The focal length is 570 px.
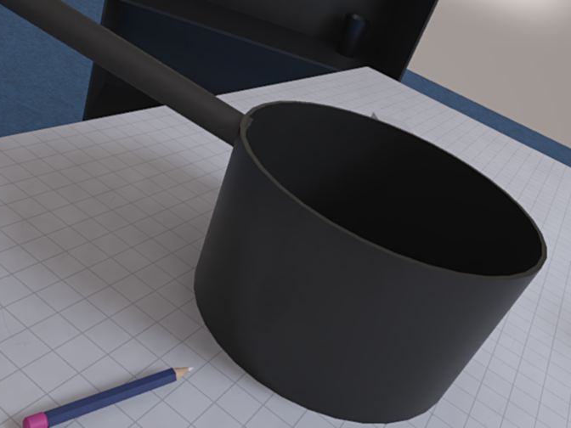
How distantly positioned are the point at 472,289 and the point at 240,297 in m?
0.124

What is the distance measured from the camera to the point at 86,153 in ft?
1.566

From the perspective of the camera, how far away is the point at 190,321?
0.353 meters

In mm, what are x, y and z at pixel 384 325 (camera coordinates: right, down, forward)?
(50, 57, 291)

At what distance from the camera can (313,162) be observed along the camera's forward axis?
0.453 m

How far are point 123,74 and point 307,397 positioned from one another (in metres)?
0.220

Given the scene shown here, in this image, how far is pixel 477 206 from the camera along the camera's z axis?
0.421 meters

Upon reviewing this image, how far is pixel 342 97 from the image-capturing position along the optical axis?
88.5cm

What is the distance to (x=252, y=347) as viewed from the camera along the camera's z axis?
32.5cm

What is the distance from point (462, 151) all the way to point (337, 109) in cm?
48.3

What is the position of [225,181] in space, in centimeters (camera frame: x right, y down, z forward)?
(-3.6, -2.0, 34.5)

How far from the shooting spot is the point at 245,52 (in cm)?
161.5

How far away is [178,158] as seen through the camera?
0.527 m

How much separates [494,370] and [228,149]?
12.59 inches

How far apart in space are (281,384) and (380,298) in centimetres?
8.4

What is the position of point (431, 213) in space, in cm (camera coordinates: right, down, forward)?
(11.4, 0.0, 45.0)

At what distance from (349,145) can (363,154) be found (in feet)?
0.044

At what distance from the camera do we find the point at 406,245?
1.535ft
